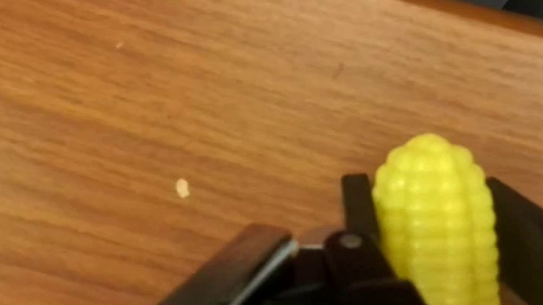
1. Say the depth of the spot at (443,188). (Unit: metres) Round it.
0.14 m from the camera.
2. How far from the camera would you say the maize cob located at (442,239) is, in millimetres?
About 141 mm.
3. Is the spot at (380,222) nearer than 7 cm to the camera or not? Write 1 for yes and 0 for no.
0
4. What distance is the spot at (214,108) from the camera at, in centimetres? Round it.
Approximately 19 cm.
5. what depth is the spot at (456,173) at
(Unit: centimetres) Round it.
Around 15 cm.
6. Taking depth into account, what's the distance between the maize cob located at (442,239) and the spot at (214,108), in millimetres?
Just about 85 mm.
